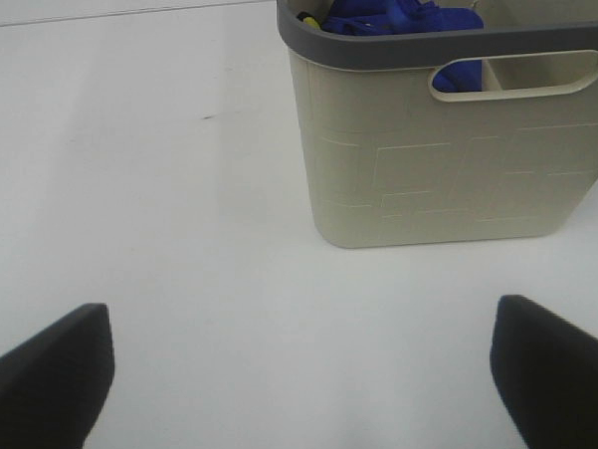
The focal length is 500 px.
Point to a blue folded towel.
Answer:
(398, 9)

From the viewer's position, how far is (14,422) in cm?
8.3

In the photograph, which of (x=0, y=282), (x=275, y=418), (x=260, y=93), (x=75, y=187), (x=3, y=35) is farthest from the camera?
(x=3, y=35)

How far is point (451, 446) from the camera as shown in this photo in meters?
0.337

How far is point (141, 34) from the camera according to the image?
0.662 meters

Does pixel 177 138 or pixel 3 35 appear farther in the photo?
pixel 3 35

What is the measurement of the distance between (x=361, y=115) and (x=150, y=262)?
238 millimetres

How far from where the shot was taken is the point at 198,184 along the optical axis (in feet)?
1.610

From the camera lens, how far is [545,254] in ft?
1.396

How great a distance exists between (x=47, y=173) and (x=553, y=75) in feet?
1.587

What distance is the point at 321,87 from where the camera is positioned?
28.7 cm

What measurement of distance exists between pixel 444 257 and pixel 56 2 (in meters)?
0.658

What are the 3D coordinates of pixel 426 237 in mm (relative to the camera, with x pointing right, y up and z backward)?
(108, -11, -421)

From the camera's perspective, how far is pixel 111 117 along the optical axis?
0.557m

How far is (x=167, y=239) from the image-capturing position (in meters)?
0.451

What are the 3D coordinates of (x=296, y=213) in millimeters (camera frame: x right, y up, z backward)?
(-3, 10, -464)

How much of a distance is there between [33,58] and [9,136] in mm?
150

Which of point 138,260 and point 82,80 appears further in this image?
point 82,80
